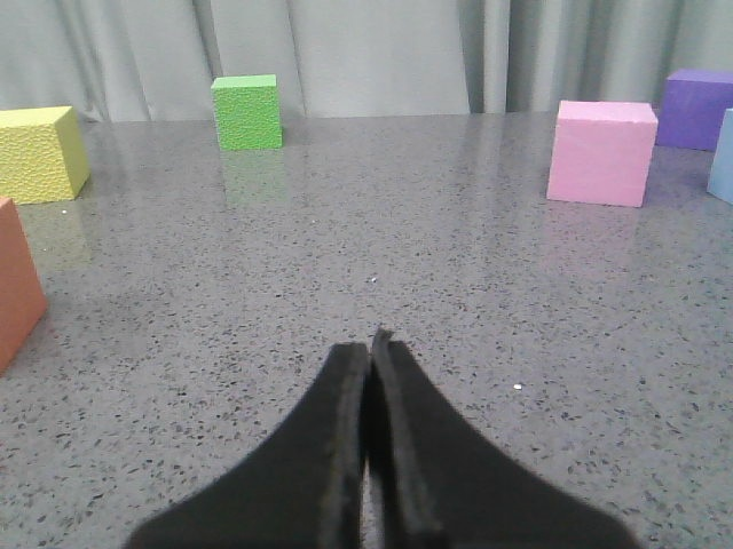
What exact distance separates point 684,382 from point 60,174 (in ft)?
1.397

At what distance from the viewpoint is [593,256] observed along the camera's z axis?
1.080 feet

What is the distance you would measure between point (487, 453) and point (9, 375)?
0.799 feet

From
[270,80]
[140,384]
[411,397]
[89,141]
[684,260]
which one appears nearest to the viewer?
[411,397]

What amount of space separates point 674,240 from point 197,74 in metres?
0.529

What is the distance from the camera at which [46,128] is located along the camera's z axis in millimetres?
412

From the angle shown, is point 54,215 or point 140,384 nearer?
point 140,384

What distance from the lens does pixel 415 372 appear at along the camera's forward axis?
4.01 inches

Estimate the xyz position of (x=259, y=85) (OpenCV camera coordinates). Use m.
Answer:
(-0.101, -0.154, 0.529)

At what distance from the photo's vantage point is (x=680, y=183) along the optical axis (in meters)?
0.434

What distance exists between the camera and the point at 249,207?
1.360 ft

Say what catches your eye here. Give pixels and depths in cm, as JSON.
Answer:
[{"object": "yellow textured cube", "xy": [39, 156], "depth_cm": 41.9}, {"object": "orange block", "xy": [17, 281], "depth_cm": 26.8}, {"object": "green cube", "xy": [247, 112], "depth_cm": 53.7}]

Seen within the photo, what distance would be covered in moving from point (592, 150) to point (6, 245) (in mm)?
349

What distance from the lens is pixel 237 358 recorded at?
0.822 ft

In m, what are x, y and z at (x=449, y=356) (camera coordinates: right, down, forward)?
(0.036, 0.047, 0.248)

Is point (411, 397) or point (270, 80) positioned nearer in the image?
point (411, 397)

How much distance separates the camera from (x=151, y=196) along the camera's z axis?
17.45 inches

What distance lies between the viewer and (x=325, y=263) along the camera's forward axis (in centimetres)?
33.1
